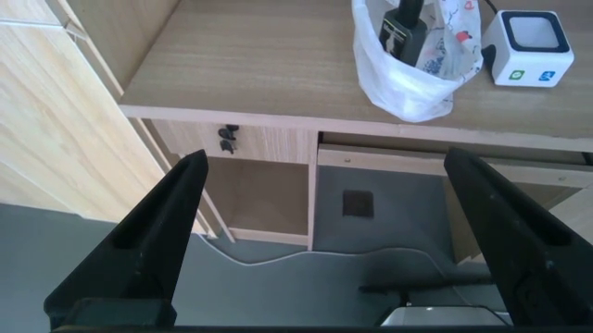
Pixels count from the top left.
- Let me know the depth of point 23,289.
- The camera is 1036 millimeters from point 23,289.
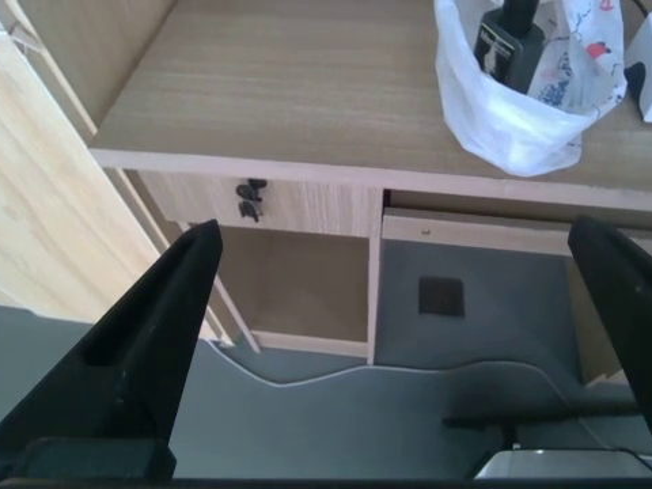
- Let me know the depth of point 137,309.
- The camera is 99 millimeters from point 137,309.
